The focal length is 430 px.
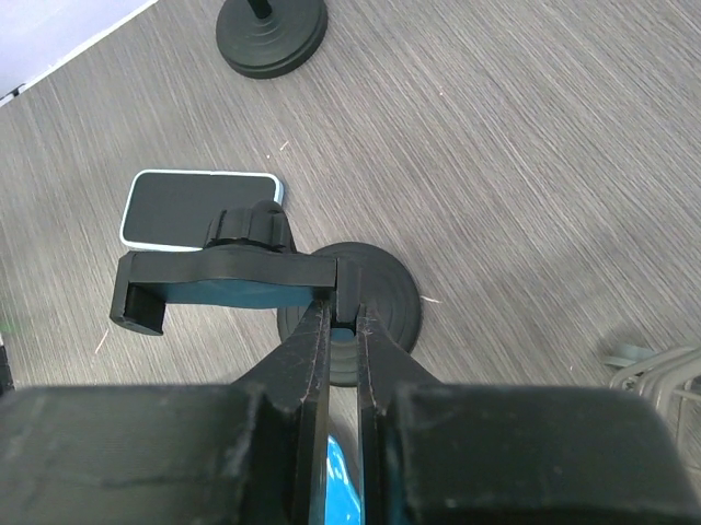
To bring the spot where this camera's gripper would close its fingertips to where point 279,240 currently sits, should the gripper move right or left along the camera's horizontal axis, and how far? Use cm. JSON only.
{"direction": "left", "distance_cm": 2.2}

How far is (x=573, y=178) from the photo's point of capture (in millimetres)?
325

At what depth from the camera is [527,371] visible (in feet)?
1.00

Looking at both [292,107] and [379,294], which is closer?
[379,294]

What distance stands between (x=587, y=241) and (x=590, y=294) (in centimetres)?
4.0

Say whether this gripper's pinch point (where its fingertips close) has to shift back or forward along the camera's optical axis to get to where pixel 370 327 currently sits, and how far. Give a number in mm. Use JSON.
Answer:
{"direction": "back", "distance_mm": 34}

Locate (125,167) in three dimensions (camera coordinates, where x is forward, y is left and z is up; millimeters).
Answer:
(423, 225, 94)

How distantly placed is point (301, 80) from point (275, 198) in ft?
0.40

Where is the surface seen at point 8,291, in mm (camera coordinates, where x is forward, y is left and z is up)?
(424, 344, -30)

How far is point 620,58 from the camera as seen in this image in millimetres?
337

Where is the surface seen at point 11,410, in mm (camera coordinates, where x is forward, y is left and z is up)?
(32, 26, -11)

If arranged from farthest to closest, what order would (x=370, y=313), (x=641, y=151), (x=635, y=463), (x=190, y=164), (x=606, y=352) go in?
(x=190, y=164) > (x=641, y=151) > (x=606, y=352) > (x=370, y=313) > (x=635, y=463)

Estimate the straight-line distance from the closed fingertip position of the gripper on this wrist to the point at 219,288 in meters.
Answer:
0.04

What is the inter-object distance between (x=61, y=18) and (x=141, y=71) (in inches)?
5.96

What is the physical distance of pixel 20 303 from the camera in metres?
0.42

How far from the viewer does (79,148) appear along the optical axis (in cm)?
44.2

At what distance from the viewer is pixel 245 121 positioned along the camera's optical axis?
402 mm

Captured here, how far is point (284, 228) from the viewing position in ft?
0.51

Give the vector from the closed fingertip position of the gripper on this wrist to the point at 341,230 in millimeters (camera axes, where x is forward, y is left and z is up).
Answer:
(209, 6, 44)

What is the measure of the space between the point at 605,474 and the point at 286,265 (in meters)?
0.11

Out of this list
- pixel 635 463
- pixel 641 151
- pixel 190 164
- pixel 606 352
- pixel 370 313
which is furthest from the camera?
pixel 190 164

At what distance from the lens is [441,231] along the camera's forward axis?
0.34 m

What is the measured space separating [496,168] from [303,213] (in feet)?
0.53

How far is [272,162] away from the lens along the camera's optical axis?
0.39 meters

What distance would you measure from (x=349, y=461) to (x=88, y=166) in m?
0.38

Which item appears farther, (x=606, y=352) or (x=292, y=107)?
(x=292, y=107)
